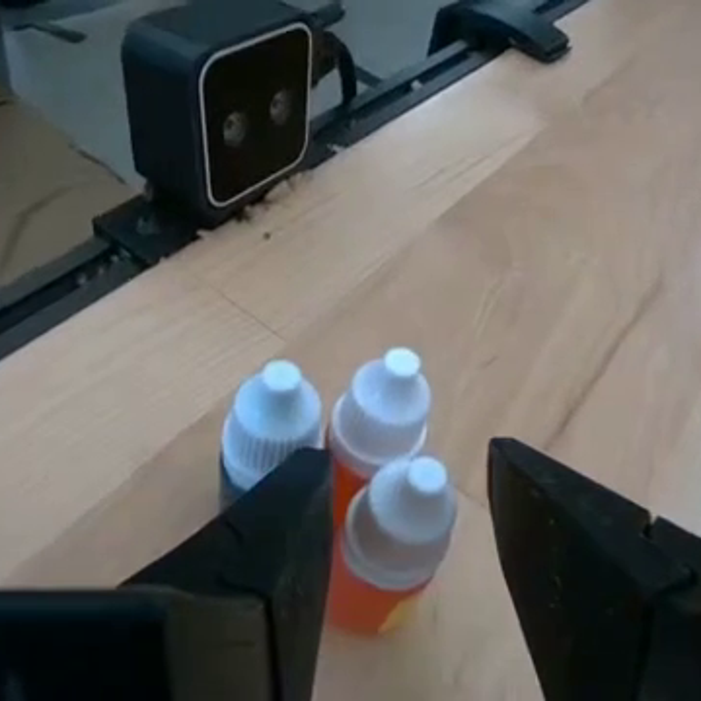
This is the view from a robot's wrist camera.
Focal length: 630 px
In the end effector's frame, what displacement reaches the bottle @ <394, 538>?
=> Left 0.004 metres, down 0.003 metres, back 0.017 metres.
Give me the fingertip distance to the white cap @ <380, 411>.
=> 0.012 metres.
